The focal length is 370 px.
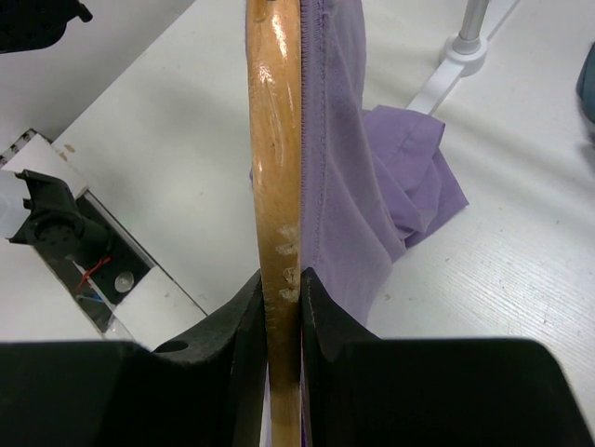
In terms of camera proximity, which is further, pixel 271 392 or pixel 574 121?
pixel 574 121

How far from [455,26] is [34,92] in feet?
2.412

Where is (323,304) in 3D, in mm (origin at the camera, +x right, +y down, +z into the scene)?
(7, 22, 101)

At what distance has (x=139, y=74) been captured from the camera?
68.1cm

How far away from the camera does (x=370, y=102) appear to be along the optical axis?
534 millimetres

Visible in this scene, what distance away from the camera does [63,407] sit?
1.19 inches

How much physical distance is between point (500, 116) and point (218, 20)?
52.4cm

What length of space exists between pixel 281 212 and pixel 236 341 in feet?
0.115

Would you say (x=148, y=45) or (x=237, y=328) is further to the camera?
(x=148, y=45)

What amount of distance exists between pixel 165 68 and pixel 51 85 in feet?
0.721

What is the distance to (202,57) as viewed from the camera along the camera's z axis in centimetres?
65.7

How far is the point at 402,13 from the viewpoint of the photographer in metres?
0.579

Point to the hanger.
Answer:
(274, 139)

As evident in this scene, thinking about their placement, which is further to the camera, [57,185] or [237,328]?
[57,185]

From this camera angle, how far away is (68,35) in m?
0.650

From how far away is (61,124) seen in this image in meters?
0.740

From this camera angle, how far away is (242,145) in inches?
22.23

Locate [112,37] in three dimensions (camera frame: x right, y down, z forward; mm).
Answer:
(-361, -364, 702)
